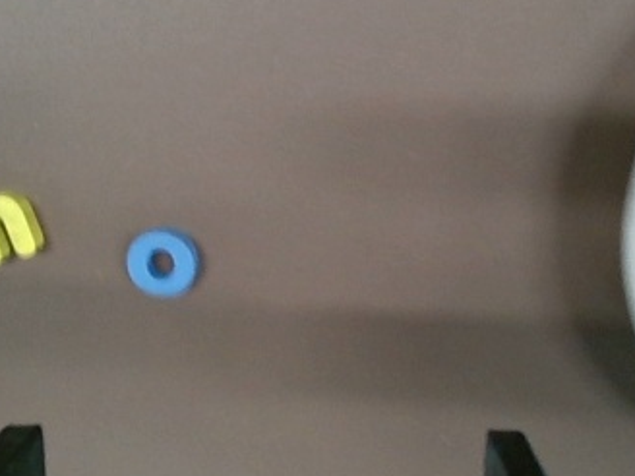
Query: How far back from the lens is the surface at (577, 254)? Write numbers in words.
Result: two hundred sixty-eight millimetres
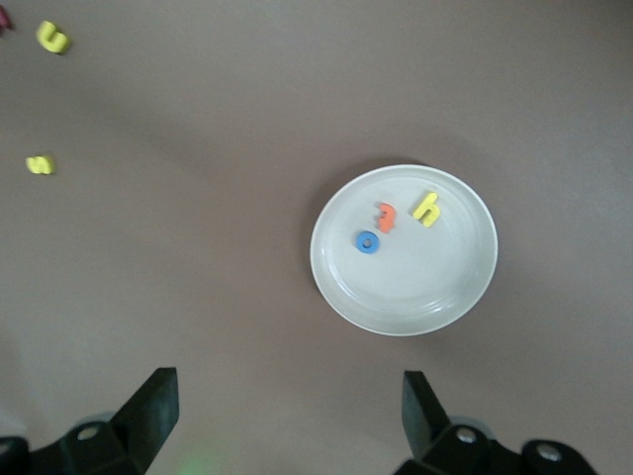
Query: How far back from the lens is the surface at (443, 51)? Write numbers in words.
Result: three hundred sixty-five millimetres
